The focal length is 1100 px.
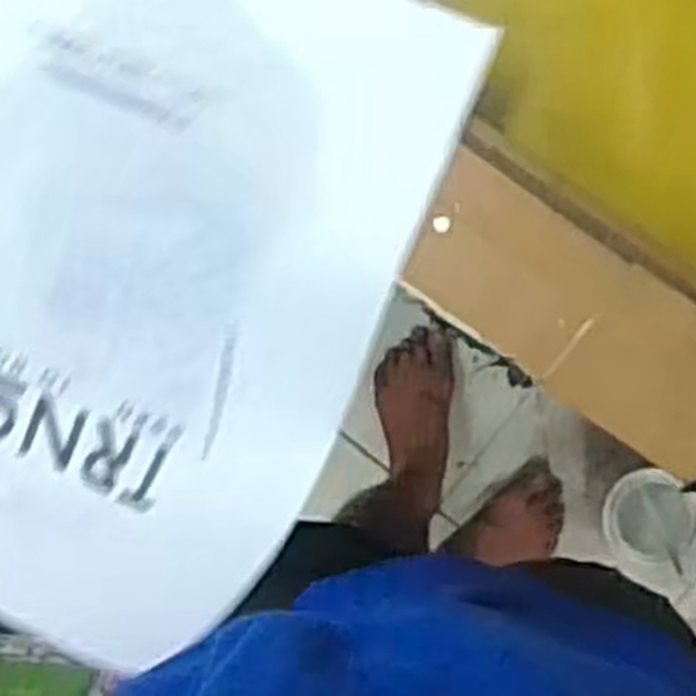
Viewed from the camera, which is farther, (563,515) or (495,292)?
(563,515)

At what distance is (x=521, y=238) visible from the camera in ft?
1.885

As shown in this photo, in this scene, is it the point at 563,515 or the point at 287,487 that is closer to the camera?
the point at 287,487

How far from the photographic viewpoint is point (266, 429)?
2.055 feet

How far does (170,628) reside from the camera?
0.620m

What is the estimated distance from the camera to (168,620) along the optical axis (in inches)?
24.50

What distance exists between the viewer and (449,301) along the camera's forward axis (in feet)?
1.916

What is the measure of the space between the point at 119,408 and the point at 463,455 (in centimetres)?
76.7

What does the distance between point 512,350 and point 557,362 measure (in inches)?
0.97

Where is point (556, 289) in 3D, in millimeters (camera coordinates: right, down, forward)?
(110, -31, 577)

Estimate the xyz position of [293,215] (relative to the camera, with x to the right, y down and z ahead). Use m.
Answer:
(-0.029, -0.071, 0.590)

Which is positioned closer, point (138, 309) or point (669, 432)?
point (669, 432)

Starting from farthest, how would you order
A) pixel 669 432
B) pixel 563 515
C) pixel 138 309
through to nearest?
pixel 563 515 > pixel 138 309 > pixel 669 432

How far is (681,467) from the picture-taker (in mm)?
571

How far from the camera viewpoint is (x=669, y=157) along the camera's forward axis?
23.98 inches

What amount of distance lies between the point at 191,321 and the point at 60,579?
0.166 meters

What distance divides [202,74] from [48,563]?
29.3cm

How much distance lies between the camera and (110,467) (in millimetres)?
655

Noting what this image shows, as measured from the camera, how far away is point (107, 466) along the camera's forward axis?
2.151ft

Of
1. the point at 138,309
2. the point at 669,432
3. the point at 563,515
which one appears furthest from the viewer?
the point at 563,515

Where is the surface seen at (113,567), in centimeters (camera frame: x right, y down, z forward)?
(-13.5, 12.6, 63.6)

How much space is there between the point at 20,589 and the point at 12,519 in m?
0.043

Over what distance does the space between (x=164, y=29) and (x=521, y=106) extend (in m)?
0.199
